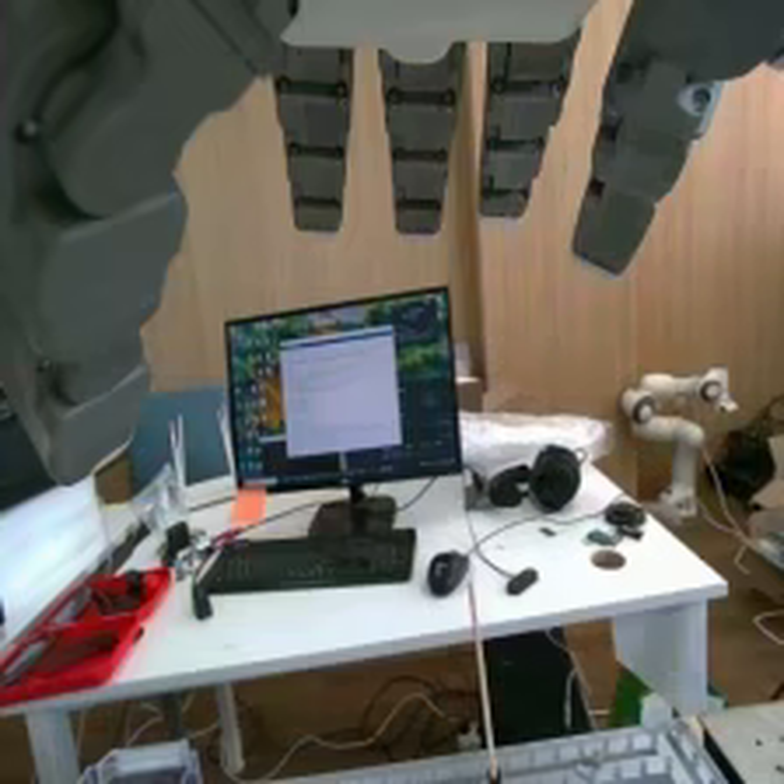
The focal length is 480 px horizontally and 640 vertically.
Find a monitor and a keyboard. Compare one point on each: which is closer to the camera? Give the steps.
Monitor: pixel (351, 397), depth ≈ 110.4 cm
Keyboard: pixel (369, 558), depth ≈ 96.3 cm
Compare the depths: 96.3 < 110.4
Closer: keyboard
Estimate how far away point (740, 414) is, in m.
2.830
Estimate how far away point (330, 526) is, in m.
1.107
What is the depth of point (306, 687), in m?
1.783
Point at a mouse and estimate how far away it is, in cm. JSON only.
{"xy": [446, 568], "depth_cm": 86.0}
